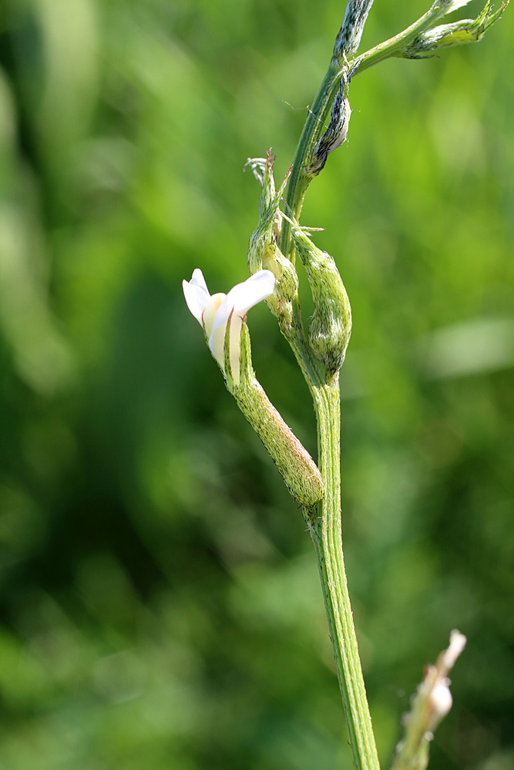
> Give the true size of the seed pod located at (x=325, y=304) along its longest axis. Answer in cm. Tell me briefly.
1.4 centimetres end to end.
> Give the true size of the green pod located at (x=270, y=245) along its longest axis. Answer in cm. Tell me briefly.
1.5 centimetres end to end.
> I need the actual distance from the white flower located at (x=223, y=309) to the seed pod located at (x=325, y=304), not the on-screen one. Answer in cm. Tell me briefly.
Estimated: 1.0 centimetres.
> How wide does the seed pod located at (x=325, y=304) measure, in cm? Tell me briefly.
Best guess: 0.3 centimetres.
